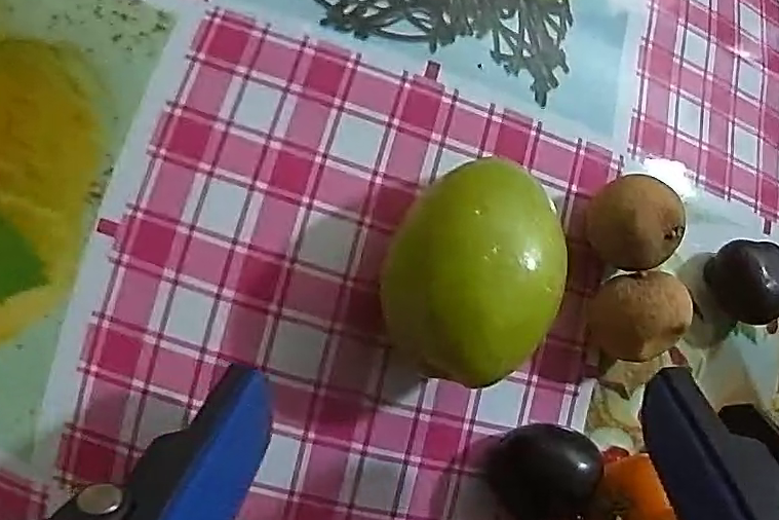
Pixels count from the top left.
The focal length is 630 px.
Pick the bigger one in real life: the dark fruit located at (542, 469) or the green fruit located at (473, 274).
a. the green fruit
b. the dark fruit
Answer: a
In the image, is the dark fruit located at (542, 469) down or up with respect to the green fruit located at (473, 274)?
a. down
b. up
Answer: a
